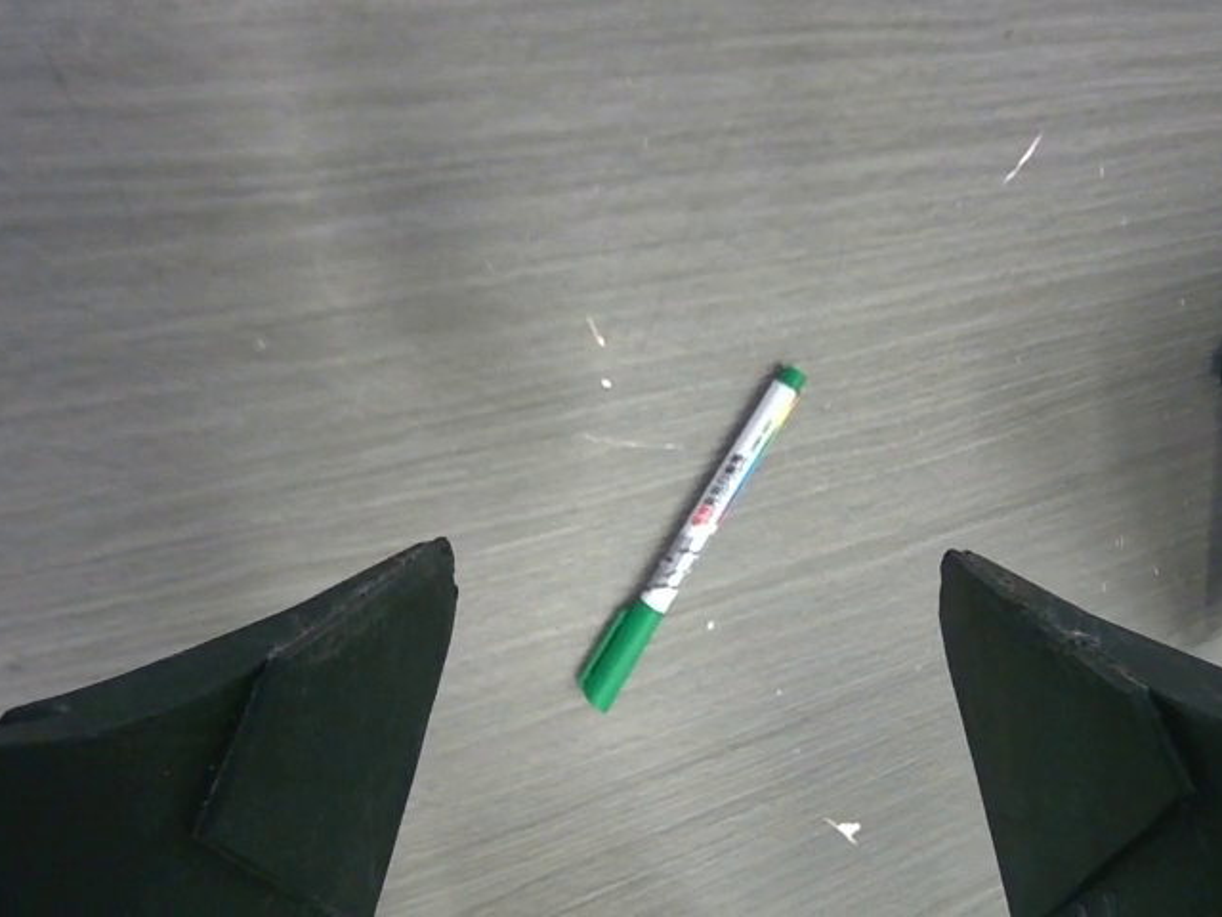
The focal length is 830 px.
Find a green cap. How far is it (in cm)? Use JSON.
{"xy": [638, 619], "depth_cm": 29.8}
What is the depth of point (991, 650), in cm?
12.1
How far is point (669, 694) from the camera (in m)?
0.316
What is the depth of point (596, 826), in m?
0.316
